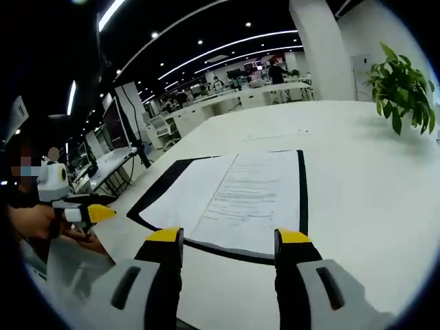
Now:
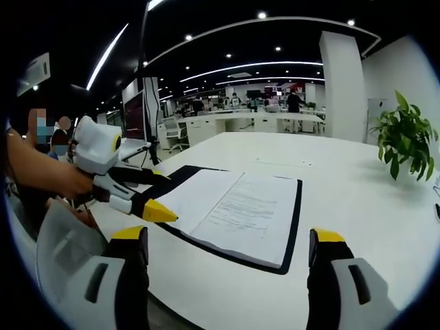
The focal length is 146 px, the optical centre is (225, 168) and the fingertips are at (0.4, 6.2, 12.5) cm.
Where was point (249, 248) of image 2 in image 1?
[256, 242]
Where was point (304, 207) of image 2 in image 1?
[310, 181]
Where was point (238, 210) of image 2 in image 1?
[237, 199]
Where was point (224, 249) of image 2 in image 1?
[229, 248]
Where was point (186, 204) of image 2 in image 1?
[182, 203]
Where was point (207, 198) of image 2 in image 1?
[202, 191]
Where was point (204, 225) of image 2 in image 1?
[203, 224]
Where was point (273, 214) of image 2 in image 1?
[277, 196]
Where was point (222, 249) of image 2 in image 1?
[226, 248]
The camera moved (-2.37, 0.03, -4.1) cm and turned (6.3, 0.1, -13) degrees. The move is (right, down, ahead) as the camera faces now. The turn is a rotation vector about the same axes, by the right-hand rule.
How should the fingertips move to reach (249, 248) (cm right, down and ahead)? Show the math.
Match in image 1: (256, 242)
Lens distortion: too large to triangulate
Depth ≈ 22.5 cm
Right of the camera ≈ 4.2 cm
Down from the camera ≈ 14.0 cm
From the fingertips = (right, down, depth) − fingertips = (4.2, 14.0, 22.5) − (0.4, 6.2, 12.5) = (3.8, 7.8, 10.0) cm
If I closed now, would that point be between the fingertips? no
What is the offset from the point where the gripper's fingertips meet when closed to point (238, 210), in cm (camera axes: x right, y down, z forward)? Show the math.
Match in image 1: (237, 199)
Lens distortion: small
Without the rotation = (237, 199) rotated by (-6.3, -0.1, 13) degrees = (228, 218)
Parallax in x = 228 − 238 = -10 px
Pixels from centre = 228 − 225 = 3 px
Depth = (focal length × move right − pixels from centre × move ahead) ÷ parallax = (146 × (-2.37) − 3 × (-4.1)) ÷ (-10) = (-346.02 − (-12.3)) ÷ (-10) = -333.72 ÷ (-10) = 33.4 cm
Right of the camera ≈ 2.9 cm
Down from the camera ≈ 10.0 cm
From the fingertips = (right, down, depth) − fingertips = (2.9, 10.0, 33.4) − (0.4, 6.2, 12.5) = (2.5, 3.8, 20.9) cm
If I closed now, would that point be between the fingertips? no
